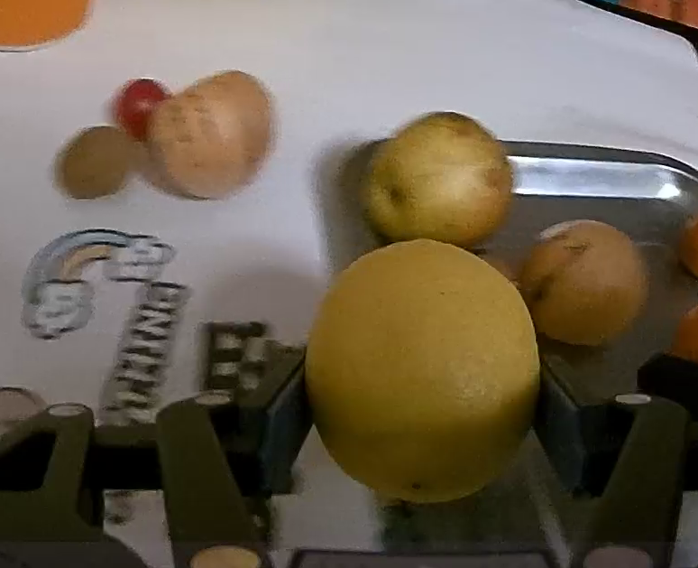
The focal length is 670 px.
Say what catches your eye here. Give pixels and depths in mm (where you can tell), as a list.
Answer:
- metal tray (605, 172): 302 mm
- kiwi (96, 162): 233 mm
- potato (213, 132): 225 mm
- cherry tomato (141, 105)
- brownish pear (583, 294): 217 mm
- yellow-green apple (438, 177): 222 mm

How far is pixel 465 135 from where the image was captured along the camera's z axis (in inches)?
8.89

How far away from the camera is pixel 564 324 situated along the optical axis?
8.73 inches

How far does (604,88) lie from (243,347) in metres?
0.301

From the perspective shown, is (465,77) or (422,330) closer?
(422,330)

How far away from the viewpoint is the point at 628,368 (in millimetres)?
232

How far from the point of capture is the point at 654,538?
0.062 m

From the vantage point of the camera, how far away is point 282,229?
0.831ft

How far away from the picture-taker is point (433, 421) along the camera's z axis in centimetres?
12.6

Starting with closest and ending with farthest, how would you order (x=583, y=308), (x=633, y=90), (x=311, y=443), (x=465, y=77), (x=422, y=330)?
(x=422, y=330)
(x=311, y=443)
(x=583, y=308)
(x=465, y=77)
(x=633, y=90)

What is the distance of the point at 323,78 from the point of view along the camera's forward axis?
33.4 centimetres

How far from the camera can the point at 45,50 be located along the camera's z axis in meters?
0.303

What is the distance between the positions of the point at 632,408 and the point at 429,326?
4.4 cm

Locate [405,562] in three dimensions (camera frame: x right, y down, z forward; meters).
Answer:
(0.005, 0.027, 0.062)

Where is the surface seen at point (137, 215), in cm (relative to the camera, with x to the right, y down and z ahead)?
(-8.0, -2.4, 24.3)

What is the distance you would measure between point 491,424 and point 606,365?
0.124m

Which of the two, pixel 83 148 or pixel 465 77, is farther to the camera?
pixel 465 77

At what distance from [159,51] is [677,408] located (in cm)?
30.6
